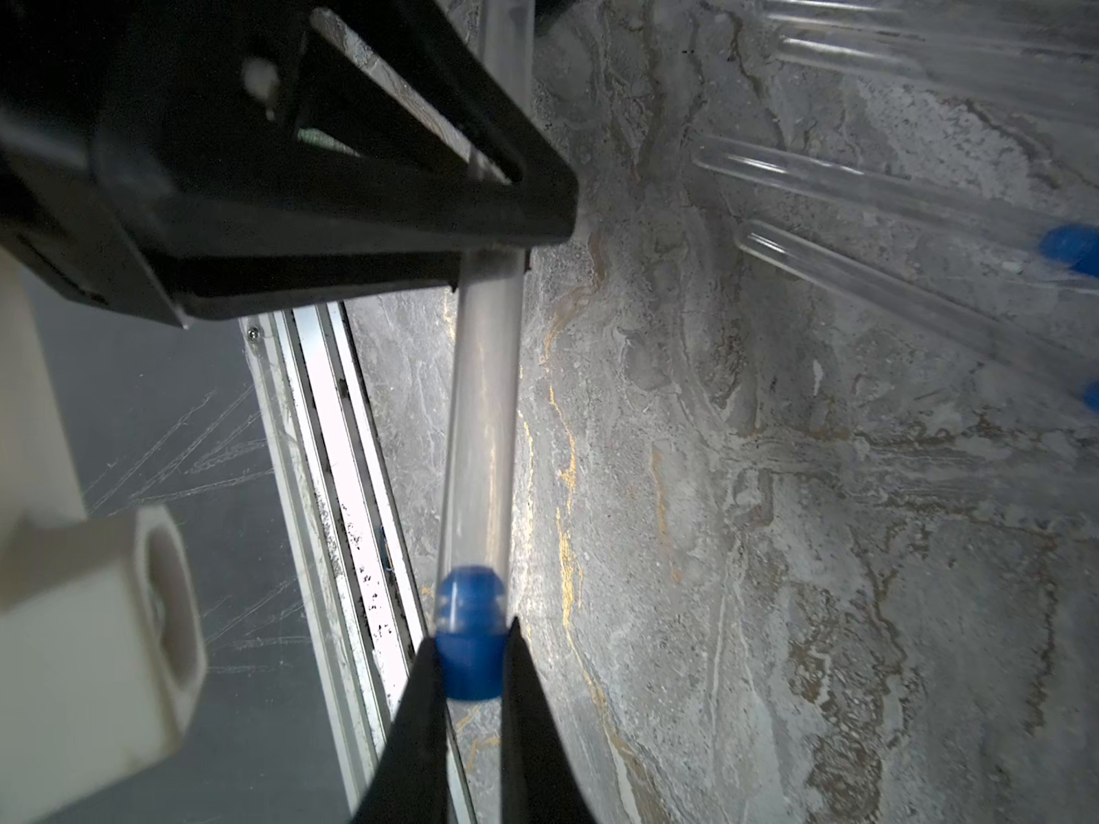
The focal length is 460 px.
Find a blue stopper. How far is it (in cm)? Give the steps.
Location: (470, 674)
Edges: (435, 633), (507, 633)
Size in the image = 507 − 435 = 72 px
Actual size ≈ 1.4 cm
Depth = focal length × actual size / size in the image = 460 × 1.4 / 72 = 8.9 cm
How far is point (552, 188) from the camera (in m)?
0.10
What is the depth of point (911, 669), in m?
0.20
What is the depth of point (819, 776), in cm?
20.9
